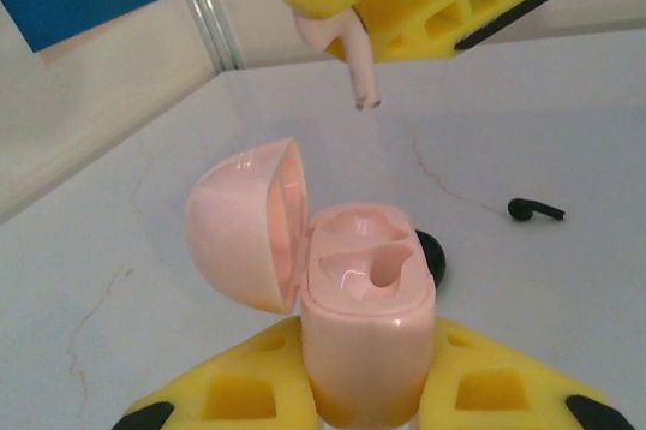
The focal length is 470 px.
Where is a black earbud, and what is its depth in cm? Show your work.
Location: (522, 209)
Edges: (508, 209), (558, 209)
Span in pixels = 558 - 508 = 50 px
True span ~ 2.9 cm
Depth = focal length * true span / span in pixels = 470 * 2.9 / 50 = 27.3 cm
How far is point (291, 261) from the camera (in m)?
0.08
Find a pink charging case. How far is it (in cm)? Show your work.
Location: (354, 267)
Edges: (231, 157), (422, 385)
Span in pixels = sqrt((422 - 231)**2 + (385 - 157)**2) = 297 px
True span ~ 4.8 cm
Depth = focal length * true span / span in pixels = 470 * 4.8 / 297 = 7.6 cm
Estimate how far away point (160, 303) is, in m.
0.31
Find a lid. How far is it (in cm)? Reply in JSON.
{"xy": [247, 207], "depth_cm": 7.1}
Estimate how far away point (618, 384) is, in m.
0.19
